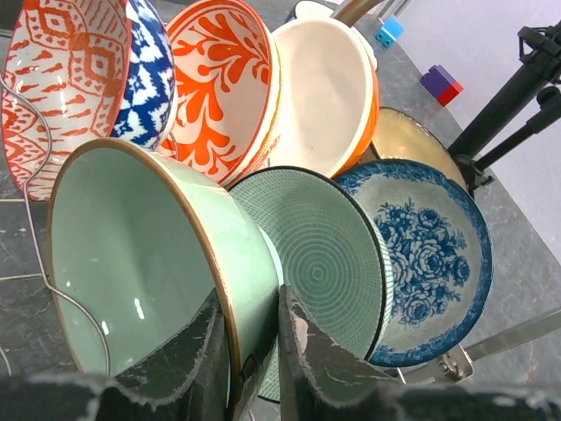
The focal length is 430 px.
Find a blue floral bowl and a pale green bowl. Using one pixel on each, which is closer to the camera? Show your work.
Blue floral bowl: at (423, 210), depth ~ 25.3 cm
Pale green bowl: at (155, 240), depth ~ 17.0 cm
Compare the depths: 17.0 < 25.3
Answer: pale green bowl
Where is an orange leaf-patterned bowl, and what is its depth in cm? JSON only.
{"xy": [246, 75], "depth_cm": 24.8}
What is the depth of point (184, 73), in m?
0.264
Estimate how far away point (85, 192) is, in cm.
15.8
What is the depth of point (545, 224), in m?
0.647
